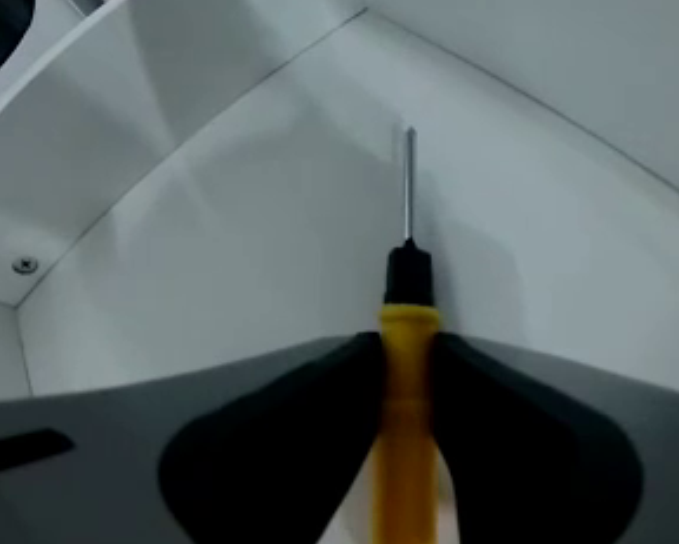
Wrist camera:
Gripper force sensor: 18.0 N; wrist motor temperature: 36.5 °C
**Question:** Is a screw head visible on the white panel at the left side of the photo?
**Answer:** Yes, a screw head is visible on the white panel at the left.

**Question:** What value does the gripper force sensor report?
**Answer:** 18.0 N

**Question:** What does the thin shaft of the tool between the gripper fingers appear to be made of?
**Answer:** The shaft appears to be made of metal.

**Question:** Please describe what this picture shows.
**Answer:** The picture shows a screwdriver with a yellow and black handle between two black gripper fingers, in front of plain white panels that meet at corners.

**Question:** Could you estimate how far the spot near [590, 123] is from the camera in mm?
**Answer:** 116

